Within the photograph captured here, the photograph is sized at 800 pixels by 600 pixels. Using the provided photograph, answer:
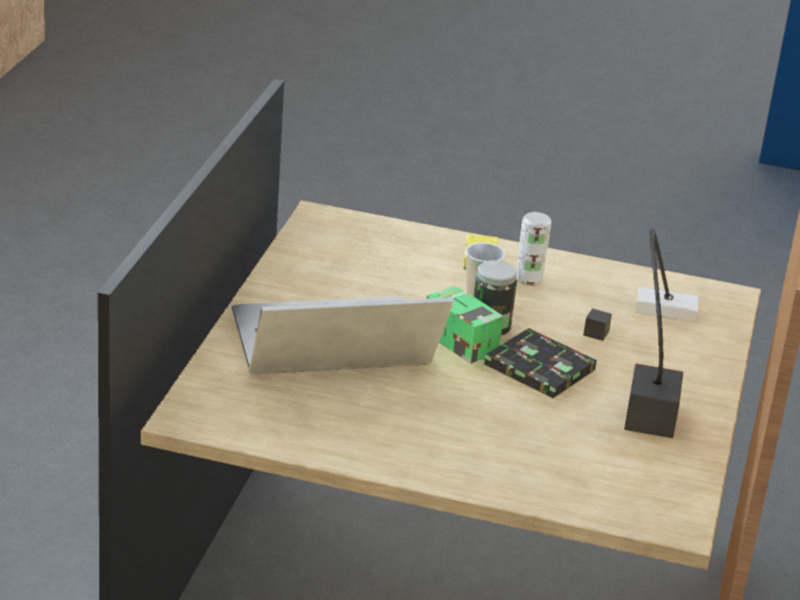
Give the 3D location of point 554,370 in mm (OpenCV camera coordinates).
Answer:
(268, 122, 3217)

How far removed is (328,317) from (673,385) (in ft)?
1.939

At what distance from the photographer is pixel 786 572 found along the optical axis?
384.5 centimetres

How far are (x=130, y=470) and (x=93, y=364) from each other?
46.91 inches

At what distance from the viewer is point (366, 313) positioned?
10.044ft

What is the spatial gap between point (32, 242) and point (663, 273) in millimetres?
1984

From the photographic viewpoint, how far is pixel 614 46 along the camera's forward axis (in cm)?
623.7

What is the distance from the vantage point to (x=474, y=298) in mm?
3300

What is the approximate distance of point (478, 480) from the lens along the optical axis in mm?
2958

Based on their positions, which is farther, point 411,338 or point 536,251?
point 536,251

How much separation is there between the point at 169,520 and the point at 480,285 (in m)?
0.737

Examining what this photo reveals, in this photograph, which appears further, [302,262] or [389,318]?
[302,262]

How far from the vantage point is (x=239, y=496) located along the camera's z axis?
392.2 cm

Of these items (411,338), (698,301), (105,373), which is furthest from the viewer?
(698,301)

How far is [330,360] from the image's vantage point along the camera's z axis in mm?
3175

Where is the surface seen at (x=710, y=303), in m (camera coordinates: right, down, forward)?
(0.588, 0.007, 3.507)

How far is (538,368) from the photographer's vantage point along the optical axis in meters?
3.218
